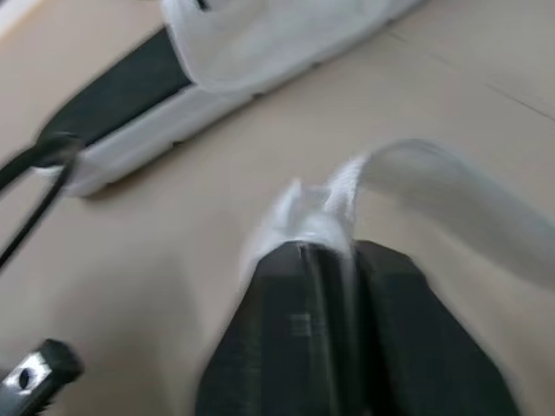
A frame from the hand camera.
closer to viewer pixel [529, 100] vs pixel [206, 14] - Pixel [529, 100]
pixel [488, 365] depth value - 63 mm
pixel [199, 305] range from camera - 230 mm
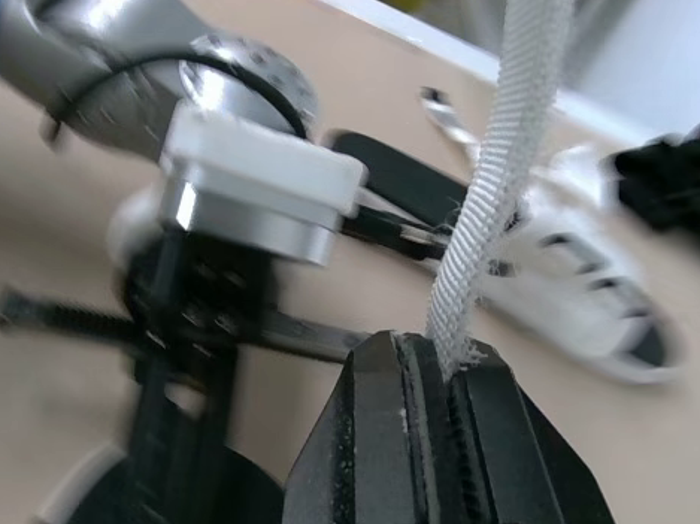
closer to viewer pixel [279, 187] vs the white strap at [499, 156] - The white strap at [499, 156]
pixel [263, 81] depth value - 234 mm
pixel [379, 394] range from camera - 70 mm
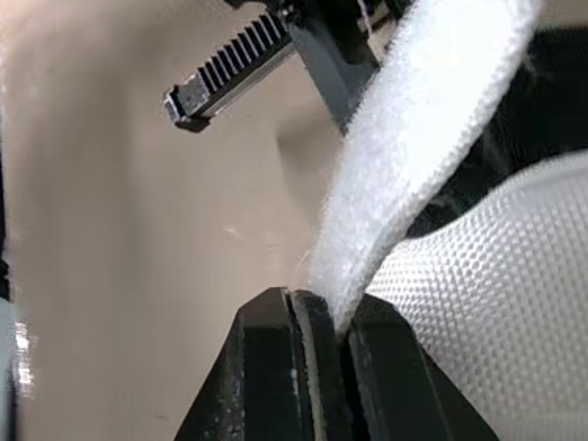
closer to viewer pixel [334, 87] vs pixel [203, 93] - Pixel [334, 87]
pixel [214, 171] depth value - 208 mm
pixel [447, 388] range from camera - 66 mm
